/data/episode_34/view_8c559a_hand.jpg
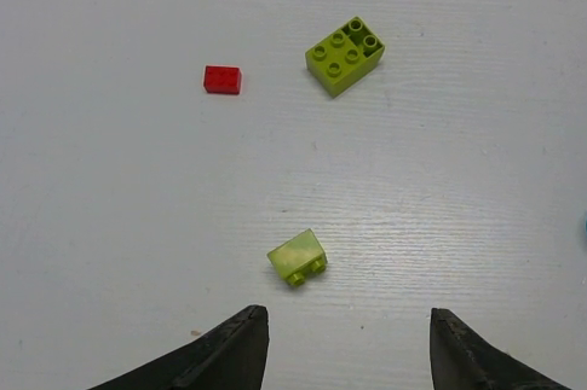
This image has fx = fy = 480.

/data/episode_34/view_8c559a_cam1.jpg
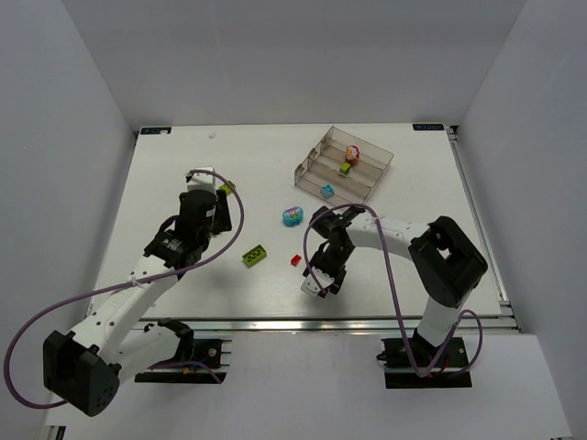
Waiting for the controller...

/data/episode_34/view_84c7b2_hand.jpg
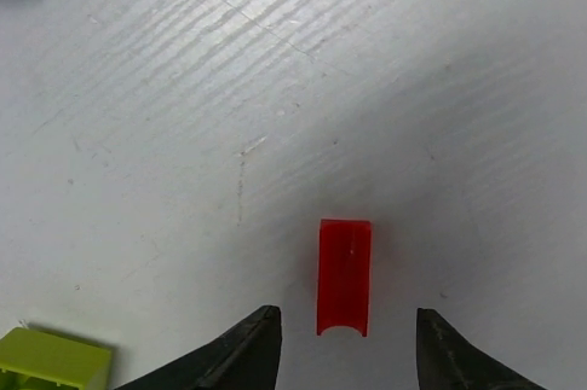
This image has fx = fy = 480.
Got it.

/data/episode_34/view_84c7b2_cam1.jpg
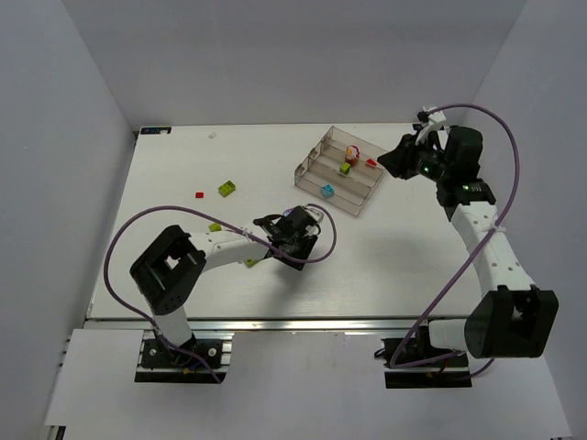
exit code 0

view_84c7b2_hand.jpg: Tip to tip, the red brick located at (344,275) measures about 3.3 centimeters.
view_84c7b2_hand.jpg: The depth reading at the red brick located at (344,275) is 14.7 centimeters.
